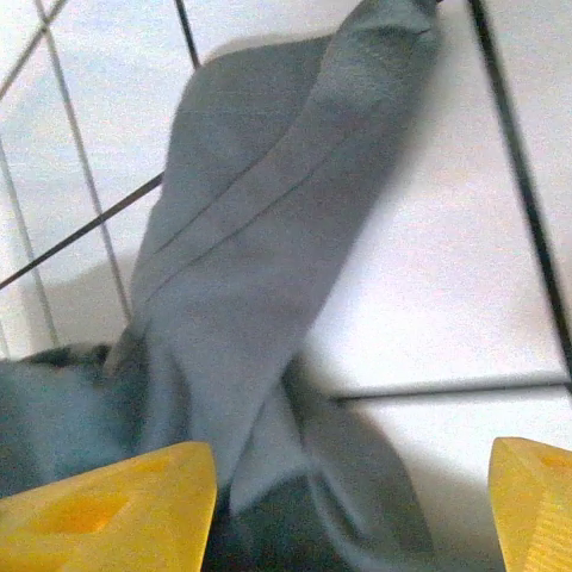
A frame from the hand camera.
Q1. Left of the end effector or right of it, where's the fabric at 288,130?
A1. left

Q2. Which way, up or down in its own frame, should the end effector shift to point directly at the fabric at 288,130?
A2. Up.

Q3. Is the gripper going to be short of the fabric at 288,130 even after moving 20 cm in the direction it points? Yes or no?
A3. No.

